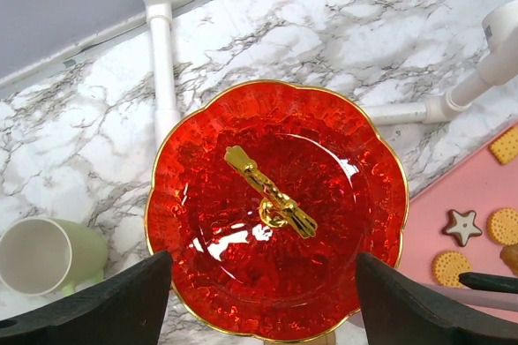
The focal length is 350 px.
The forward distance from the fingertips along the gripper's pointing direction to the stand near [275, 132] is 10.8 centimetres.
